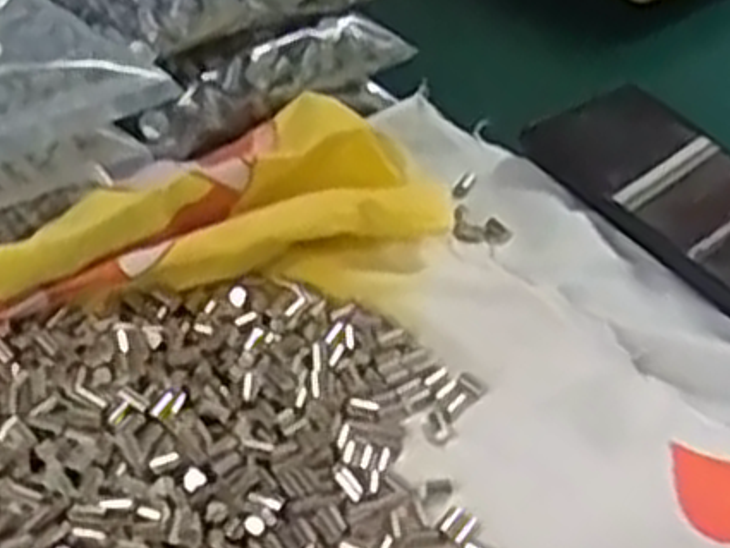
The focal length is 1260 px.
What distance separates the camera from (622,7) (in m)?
0.686

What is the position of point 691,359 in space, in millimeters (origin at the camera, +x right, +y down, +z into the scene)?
(122, 32, 472)

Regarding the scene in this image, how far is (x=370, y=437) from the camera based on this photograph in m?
0.431

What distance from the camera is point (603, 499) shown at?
1.398ft

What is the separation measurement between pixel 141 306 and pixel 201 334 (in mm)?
30

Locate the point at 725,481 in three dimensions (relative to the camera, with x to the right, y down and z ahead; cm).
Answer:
(12.4, 7.1, 43.5)

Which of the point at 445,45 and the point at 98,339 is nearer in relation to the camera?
the point at 98,339

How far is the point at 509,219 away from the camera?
531mm

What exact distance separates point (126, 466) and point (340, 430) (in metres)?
0.077

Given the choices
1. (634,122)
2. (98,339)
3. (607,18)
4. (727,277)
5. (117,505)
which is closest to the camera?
(117,505)

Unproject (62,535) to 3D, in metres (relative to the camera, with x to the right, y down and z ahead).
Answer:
(-0.088, 0.076, 0.365)

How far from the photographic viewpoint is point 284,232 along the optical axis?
0.473m

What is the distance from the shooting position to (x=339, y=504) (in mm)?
405

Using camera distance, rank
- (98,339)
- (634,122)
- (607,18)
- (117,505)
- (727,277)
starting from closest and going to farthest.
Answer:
(117,505)
(98,339)
(727,277)
(634,122)
(607,18)

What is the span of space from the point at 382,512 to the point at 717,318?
17.4 cm

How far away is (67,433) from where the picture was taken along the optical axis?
392 millimetres

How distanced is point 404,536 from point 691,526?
98 mm

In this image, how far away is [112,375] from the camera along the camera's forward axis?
16.33 inches

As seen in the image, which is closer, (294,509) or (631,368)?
(294,509)

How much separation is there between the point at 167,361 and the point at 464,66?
36.4 centimetres

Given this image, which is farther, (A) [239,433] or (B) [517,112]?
(B) [517,112]

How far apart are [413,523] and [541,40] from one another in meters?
0.382

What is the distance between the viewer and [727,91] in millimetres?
851
